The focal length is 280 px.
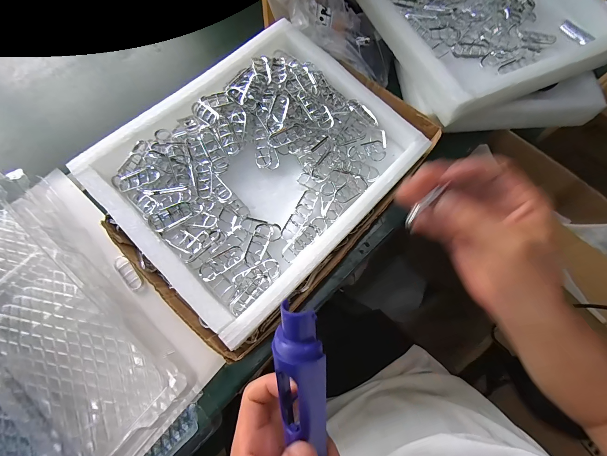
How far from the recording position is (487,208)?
226mm

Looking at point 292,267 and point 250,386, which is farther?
point 292,267

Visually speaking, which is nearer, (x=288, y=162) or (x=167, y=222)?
(x=167, y=222)

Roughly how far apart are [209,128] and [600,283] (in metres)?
1.119

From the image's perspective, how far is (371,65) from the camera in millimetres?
461

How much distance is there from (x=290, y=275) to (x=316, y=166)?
14.6 cm

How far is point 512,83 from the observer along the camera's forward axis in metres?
0.370

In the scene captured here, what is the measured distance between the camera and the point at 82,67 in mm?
471

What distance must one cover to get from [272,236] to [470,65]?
36.7cm

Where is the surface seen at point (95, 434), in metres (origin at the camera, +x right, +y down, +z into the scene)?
(-0.196, 0.194, 0.260)

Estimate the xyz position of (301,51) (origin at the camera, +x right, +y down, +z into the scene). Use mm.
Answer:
(-3, -255, 400)

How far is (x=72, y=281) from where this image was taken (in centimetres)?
29.4

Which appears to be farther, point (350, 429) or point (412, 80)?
point (412, 80)

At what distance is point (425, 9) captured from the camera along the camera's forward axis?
418 millimetres

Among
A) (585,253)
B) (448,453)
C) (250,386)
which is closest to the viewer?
(250,386)

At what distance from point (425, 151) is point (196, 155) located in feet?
0.977

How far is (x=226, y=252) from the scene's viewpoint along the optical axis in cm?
31.2

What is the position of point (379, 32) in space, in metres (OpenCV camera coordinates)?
(0.123, -0.313, 0.444)

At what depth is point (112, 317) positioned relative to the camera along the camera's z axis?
287 millimetres

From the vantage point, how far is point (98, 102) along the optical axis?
490 mm

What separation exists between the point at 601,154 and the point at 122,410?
1.715 metres

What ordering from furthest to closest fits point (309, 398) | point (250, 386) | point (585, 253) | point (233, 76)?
1. point (585, 253)
2. point (233, 76)
3. point (250, 386)
4. point (309, 398)

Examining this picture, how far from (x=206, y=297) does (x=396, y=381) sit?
12.01 inches
